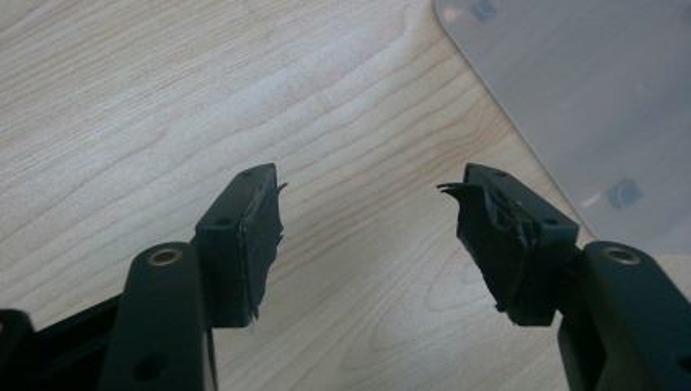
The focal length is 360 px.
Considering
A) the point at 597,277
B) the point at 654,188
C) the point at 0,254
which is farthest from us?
the point at 654,188

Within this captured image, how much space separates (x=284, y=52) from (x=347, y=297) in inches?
4.71

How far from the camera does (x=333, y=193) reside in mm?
163

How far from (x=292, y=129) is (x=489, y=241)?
106 millimetres

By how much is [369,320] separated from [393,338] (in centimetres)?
1.3

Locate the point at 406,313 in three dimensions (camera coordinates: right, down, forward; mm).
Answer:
(27, 52, 156)

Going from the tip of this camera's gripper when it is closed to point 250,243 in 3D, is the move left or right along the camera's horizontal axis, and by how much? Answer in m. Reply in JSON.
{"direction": "left", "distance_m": 0.031}

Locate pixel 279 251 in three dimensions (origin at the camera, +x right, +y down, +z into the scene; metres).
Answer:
(-0.029, 0.025, 0.156)

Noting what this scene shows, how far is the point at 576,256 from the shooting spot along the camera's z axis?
0.242 ft

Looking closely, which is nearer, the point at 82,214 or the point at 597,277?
the point at 597,277

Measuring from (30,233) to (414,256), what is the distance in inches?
6.46

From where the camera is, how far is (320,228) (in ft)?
0.522

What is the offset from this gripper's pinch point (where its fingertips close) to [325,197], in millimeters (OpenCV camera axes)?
(-19, -6, 48)

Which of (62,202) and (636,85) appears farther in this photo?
(636,85)

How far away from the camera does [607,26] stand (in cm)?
19.2

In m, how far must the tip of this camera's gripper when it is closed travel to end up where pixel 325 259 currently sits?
0.052

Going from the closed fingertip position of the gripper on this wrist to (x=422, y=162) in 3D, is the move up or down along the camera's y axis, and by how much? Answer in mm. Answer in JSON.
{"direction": "up", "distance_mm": 24}

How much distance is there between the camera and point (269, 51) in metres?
0.172

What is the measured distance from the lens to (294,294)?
0.502 ft

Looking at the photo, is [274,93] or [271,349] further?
[274,93]

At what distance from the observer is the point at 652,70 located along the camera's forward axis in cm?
19.0

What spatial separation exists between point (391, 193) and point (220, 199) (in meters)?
0.095

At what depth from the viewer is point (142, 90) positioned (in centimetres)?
16.2

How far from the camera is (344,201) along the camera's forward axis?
0.162m

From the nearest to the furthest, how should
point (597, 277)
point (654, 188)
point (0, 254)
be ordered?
point (597, 277) < point (0, 254) < point (654, 188)

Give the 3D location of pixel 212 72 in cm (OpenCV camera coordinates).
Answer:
(-6.3, -5.8, 16.7)
